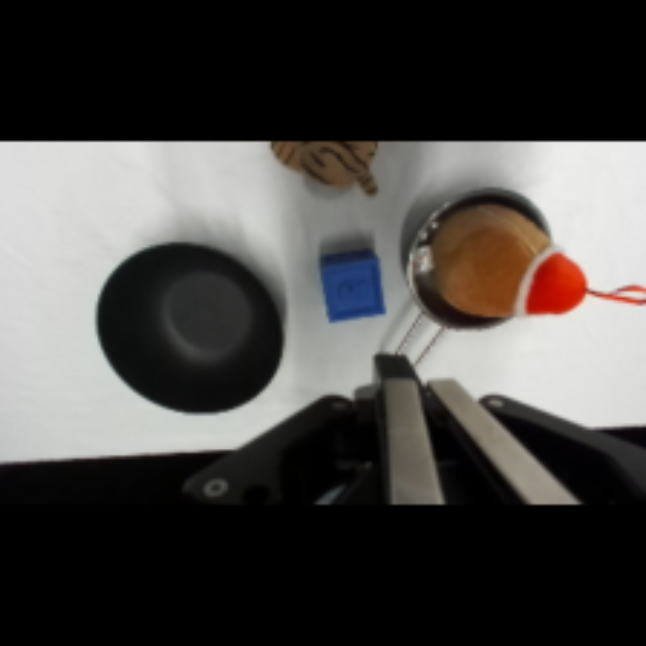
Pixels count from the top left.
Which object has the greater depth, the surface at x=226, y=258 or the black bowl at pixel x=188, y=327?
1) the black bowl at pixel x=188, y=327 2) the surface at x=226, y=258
1

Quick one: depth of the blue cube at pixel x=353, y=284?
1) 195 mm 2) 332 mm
2

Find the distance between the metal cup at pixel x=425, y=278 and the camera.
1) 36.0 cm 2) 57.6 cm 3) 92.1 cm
1

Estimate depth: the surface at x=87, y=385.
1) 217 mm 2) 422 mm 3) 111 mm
2

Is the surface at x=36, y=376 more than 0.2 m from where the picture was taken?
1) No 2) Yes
2

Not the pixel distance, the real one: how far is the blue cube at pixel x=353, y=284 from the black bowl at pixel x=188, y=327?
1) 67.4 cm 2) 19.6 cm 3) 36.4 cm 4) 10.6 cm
2

